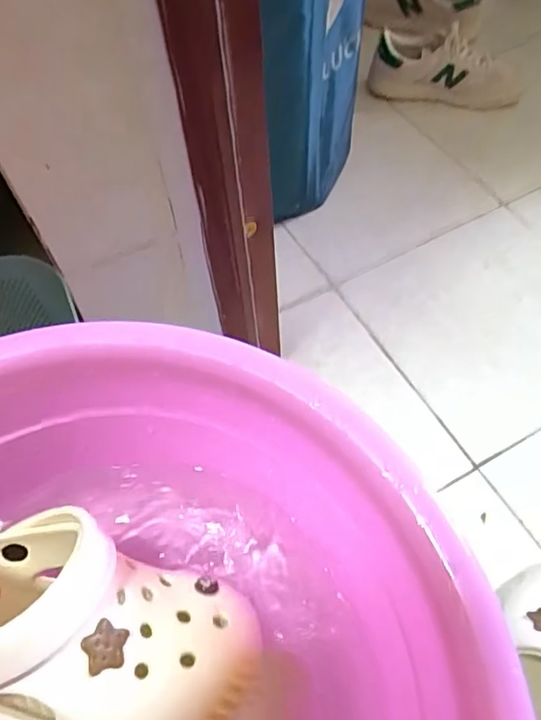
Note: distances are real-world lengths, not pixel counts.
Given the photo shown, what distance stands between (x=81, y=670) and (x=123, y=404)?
152mm

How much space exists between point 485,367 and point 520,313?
95mm

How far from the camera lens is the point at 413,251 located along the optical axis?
805mm

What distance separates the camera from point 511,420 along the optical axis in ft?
2.180

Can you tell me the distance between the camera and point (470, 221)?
0.833m

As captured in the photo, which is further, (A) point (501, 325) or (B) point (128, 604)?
(A) point (501, 325)

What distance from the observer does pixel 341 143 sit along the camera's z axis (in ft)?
2.673

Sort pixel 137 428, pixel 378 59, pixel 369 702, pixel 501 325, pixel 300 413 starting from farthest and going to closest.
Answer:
pixel 378 59 > pixel 501 325 > pixel 137 428 > pixel 369 702 > pixel 300 413

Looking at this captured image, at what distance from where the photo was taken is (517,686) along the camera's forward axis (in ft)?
0.771

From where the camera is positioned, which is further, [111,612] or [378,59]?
[378,59]

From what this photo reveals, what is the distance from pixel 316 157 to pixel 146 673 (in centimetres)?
64.8

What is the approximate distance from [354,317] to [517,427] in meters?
0.237

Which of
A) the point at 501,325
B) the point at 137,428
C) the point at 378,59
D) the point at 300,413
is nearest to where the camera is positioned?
the point at 300,413

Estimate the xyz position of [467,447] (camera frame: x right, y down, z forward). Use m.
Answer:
(0.230, 0.102, 0.655)

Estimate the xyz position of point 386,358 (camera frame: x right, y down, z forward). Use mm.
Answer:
(145, -2, 707)

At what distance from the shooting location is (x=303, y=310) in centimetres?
75.6

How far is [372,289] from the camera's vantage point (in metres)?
0.762

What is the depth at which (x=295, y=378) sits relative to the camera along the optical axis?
32.0 cm

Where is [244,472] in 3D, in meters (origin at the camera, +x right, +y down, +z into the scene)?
(-0.019, 0.079, 0.395)

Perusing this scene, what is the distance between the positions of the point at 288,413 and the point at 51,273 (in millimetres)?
382

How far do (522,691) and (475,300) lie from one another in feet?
1.890

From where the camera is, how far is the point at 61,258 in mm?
439
